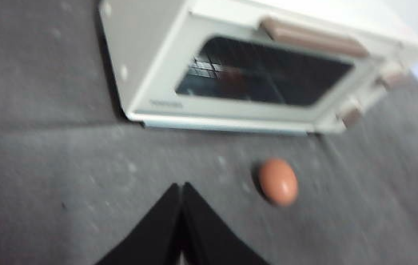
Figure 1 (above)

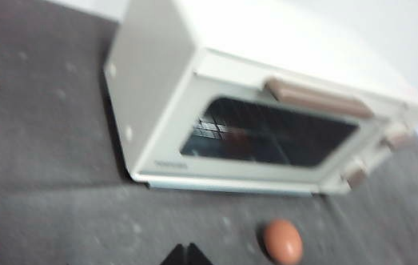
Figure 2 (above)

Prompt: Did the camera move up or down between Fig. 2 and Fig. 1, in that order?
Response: Down

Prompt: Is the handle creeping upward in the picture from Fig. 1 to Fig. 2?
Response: No

